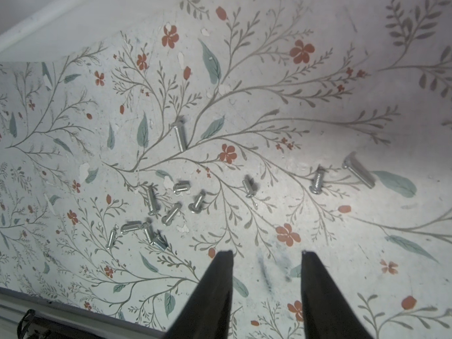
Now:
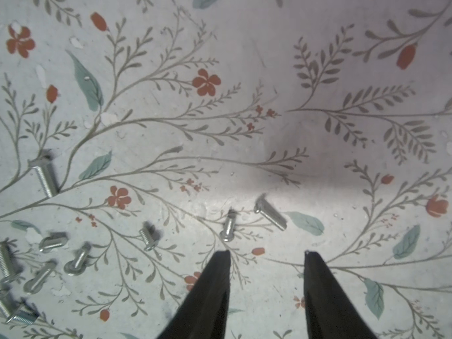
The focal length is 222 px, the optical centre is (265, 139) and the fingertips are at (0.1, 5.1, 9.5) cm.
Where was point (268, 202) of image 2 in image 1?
[356, 161]
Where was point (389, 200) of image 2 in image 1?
out of view
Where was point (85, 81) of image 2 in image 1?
[209, 61]
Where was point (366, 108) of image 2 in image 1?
out of view
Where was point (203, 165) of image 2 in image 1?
[296, 125]
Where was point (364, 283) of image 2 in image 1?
out of view
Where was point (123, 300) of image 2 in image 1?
[226, 241]
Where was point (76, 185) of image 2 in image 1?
[198, 143]
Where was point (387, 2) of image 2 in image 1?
out of view
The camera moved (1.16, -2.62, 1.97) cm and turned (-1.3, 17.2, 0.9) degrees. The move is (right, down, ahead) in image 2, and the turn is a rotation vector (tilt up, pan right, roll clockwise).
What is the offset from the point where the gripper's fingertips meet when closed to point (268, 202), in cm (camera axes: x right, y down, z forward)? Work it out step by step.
In image 1: (356, 161)
Lens distortion: small
Without the rotation = (356, 161) rotated by (1.3, -17.2, -0.9) degrees = (285, 154)
Shift in y = 154 - 202 = -48 px
Pixels from centre = 154 - 139 = 15 px
Depth = (focal length * move down - pixels from centre * move ahead) / shift = (222 * (-2.62) - 15 * 1.97) / (-48) = (-581.64 - 29.55) / (-48) = -611.19 / (-48) = 12.7 cm
Right of the camera ≈ 0.2 cm
Down from the camera ≈ 3.4 cm
From the fingertips = (right, down, depth) - fingertips = (0.2, 3.4, 12.7) - (0.1, 5.1, 9.5) = (0.1, -1.7, 3.2) cm
Would closing now pinch that exact spot? no
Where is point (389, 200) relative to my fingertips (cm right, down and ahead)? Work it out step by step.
In image 1: out of view, so can't triangulate
Estimated depth ≈ 12.7 cm
Right of the camera ≈ 7.1 cm
Down from the camera ≈ 3.3 cm
From the fingertips = (right, down, depth) - fingertips = (7.1, 3.3, 12.7) - (0.1, 5.1, 9.5) = (7.0, -1.8, 3.2) cm
Would closing now pinch that exact spot? no
